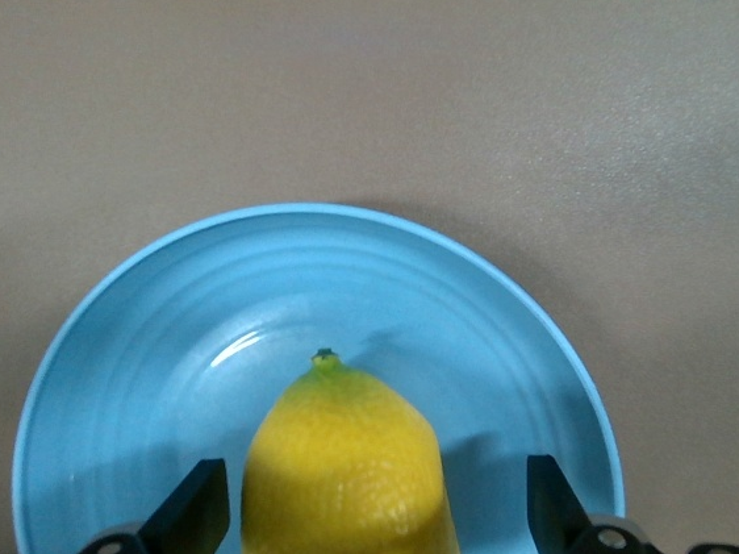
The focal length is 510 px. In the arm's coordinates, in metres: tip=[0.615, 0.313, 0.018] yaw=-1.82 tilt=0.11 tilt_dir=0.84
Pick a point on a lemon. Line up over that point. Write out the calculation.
Lemon: at (346, 507)
Where the gripper would land: (378, 463)
Offset right in the image ≈ -0.002 m
Offset up in the image ≈ 0.007 m (measured in the arm's xy plane; from this camera angle, the point appears below the landing spot)
Image right, in the arm's axes = (cos(yaw), sin(yaw)) = (cos(-1.82), sin(-1.82)) = (-0.247, -0.969)
Image up, in the arm's axes = (-sin(yaw), cos(yaw)) = (0.969, -0.247)
Move = offset right * image right + offset up * image up = -0.002 * (-0.247, -0.969) + 0.007 * (0.969, -0.247) = (0.007, 0.000) m
Goal = tip + move = (0.615, 0.313) + (0.007, 0.000) = (0.622, 0.313) m
Length of the move = sqrt(0.007^2 + 0.000^2) = 0.007 m
Lined up to begin with (within 0.02 m)? 0.007 < 0.02, so yes
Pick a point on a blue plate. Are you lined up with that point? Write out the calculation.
Blue plate: at (162, 375)
Where the gripper would land: (378, 463)
Offset right in the image ≈ -0.078 m
Offset up in the image ≈ 0.024 m
Image right, in the arm's axes = (cos(yaw), sin(yaw)) = (cos(-1.82), sin(-1.82)) = (-0.247, -0.969)
Image up, in the arm's axes = (-sin(yaw), cos(yaw)) = (0.969, -0.247)
Move = offset right * image right + offset up * image up = -0.078 * (-0.247, -0.969) + 0.024 * (0.969, -0.247) = (0.043, 0.070) m
Goal = tip + move = (0.615, 0.313) + (0.043, 0.070) = (0.658, 0.383) m
Length of the move = sqrt(0.043^2 + 0.070^2) = 0.082 m
Lined up (within 0.02 m)? 0.082 >= 0.02, so no
